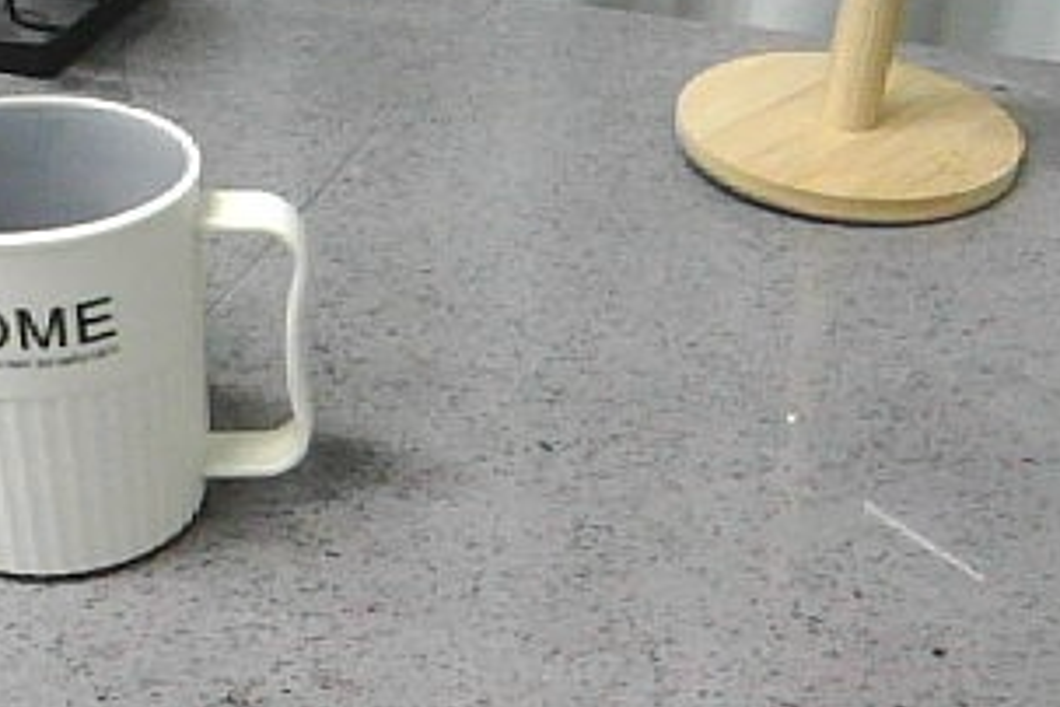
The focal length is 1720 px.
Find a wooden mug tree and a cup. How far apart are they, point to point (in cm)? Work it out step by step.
Wooden mug tree: pixel (830, 134), depth ~ 63.2 cm
Cup: pixel (68, 484), depth ~ 41.4 cm
Offset across the image ~ 27.0 cm
Depth offset = 63.2 - 41.4 = 21.8 cm
Total distance = sqrt(offset across the image**2 + depth offset**2) = sqrt(27.0**2 + 21.8**2) = 34.7 cm
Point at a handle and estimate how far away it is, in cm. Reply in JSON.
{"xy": [232, 211], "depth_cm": 41.4}
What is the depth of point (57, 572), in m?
0.430
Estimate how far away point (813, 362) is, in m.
0.525
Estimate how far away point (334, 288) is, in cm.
55.9
